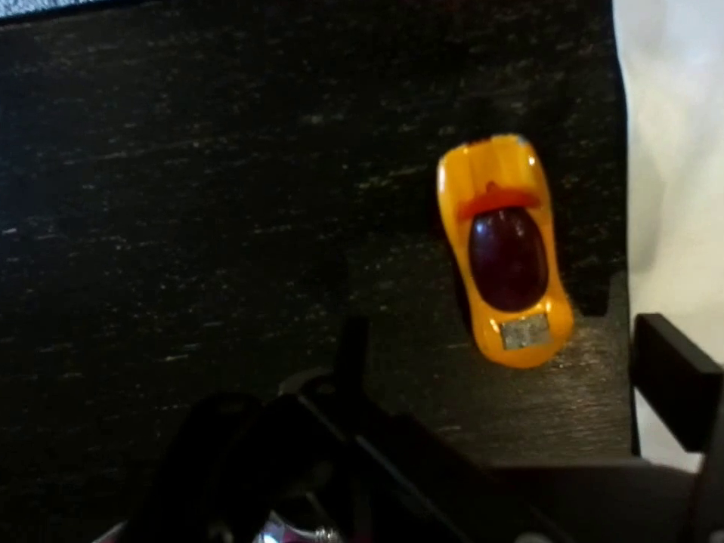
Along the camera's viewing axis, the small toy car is 15.6 centimeters out.
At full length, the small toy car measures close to 7.0 centimeters.
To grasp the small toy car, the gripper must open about 2.8 centimeters.
